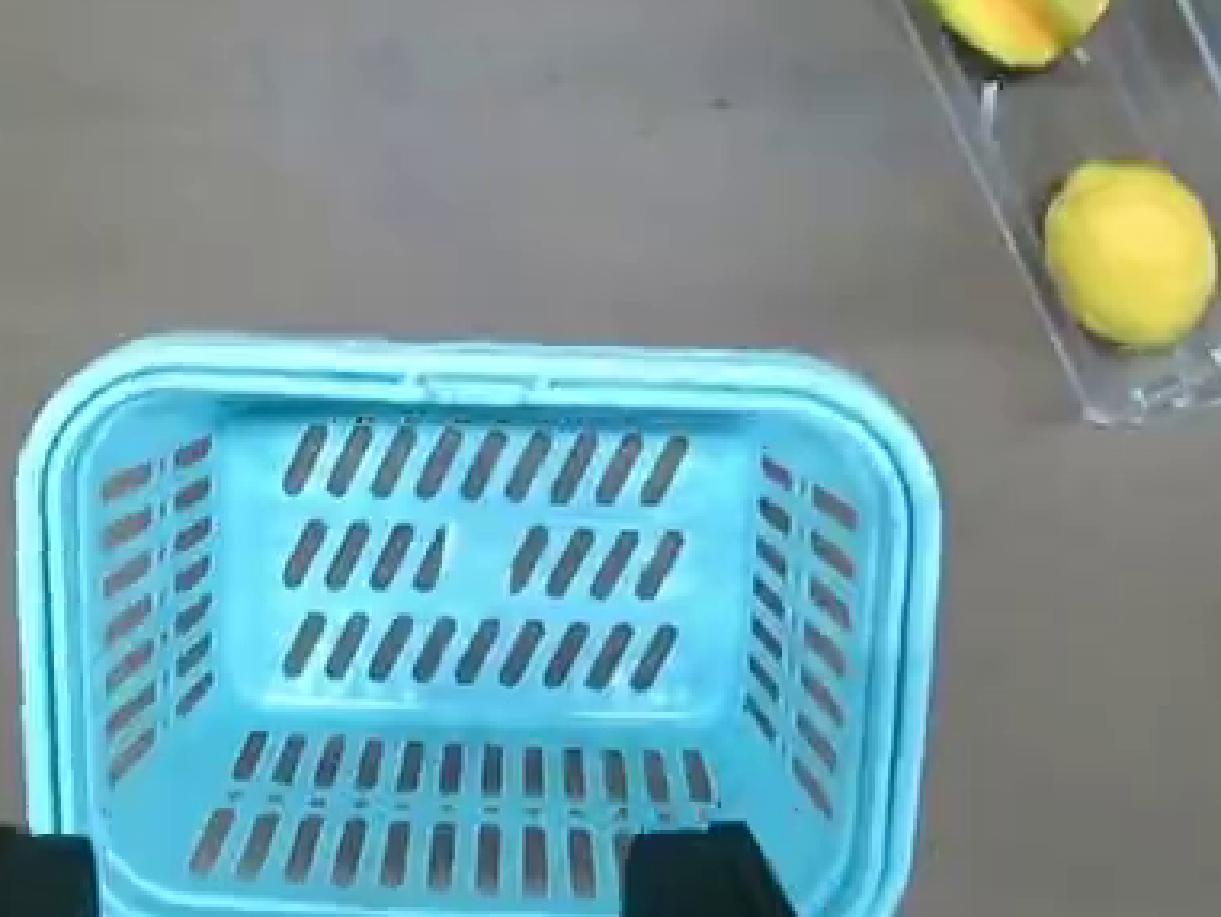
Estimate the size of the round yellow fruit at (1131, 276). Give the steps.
Actual span ≈ 8.2 cm
Edges: (1131, 161), (1131, 351)
Apparent span = 351 - 161 = 190 px
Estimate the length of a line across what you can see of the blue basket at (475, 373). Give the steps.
Actual span ≈ 32.3 cm
Edges: (21, 650), (934, 679)
Apparent span = sqrt((934 - 21)^2 + (679 - 650)^2) = 913 px
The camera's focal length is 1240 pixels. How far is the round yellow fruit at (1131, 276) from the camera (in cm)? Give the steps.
Distance = focal length * actual span / apparent span = 1240 * 8.2 / 190 = 53.5 cm
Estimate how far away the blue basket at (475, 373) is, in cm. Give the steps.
Distance = focal length * actual span / apparent span = 1240 * 32.3 / 913 = 43.9 cm
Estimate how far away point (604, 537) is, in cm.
61.0
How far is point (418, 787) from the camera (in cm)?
56.6
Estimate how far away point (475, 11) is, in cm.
57.4
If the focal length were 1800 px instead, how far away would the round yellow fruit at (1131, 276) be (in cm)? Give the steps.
Distance = focal length * actual span / apparent span = 1800 * 8.2 / 190 = 77.7 cm
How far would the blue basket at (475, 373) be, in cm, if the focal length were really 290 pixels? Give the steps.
Distance = focal length * actual span / apparent span = 290 * 32.3 / 913 = 10.3 cm
